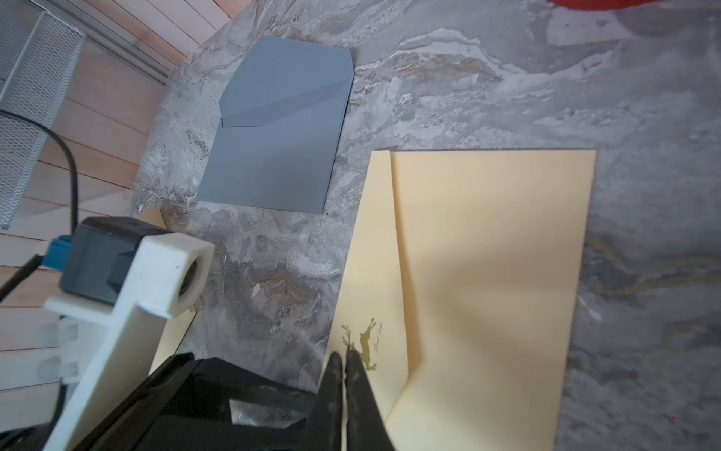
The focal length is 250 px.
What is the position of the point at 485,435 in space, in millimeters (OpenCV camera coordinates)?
(61, 86, 109)

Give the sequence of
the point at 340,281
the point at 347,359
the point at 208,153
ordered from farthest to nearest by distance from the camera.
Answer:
the point at 208,153 > the point at 340,281 > the point at 347,359

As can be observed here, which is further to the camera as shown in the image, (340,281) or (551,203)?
(340,281)

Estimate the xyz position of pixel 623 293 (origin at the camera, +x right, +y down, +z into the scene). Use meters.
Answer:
(0.106, 0.025, 0.096)

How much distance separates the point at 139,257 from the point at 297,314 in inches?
4.36

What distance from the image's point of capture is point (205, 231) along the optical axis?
0.298 metres

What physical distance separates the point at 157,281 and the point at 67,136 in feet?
2.091

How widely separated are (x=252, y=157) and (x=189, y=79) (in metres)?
0.345

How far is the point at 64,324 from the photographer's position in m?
0.099

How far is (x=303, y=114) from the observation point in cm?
24.1

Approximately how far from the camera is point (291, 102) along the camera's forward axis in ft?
0.841

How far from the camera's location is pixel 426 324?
0.133 m

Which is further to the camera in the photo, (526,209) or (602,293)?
(526,209)

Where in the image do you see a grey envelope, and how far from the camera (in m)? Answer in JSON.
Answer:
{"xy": [281, 128], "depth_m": 0.257}

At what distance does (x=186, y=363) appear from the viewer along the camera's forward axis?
136mm

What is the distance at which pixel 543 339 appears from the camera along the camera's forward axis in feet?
0.346

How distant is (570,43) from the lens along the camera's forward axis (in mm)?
126

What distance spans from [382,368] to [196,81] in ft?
1.751
